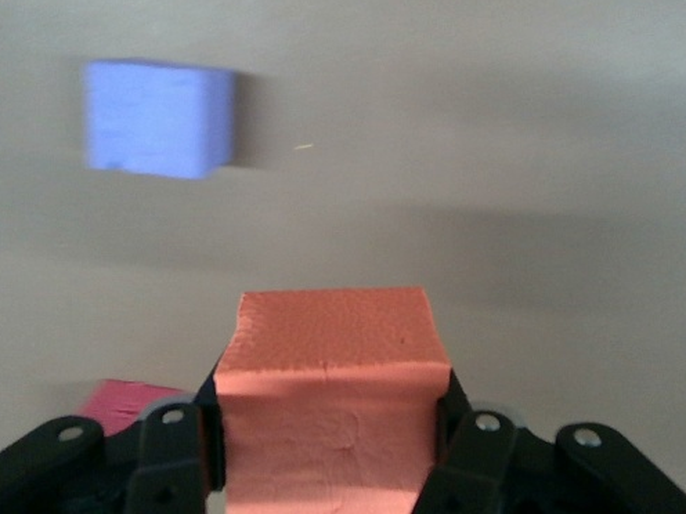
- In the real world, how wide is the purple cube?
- About 8 cm
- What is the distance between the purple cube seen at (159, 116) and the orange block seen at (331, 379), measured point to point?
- About 20 cm
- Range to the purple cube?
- About 28 cm
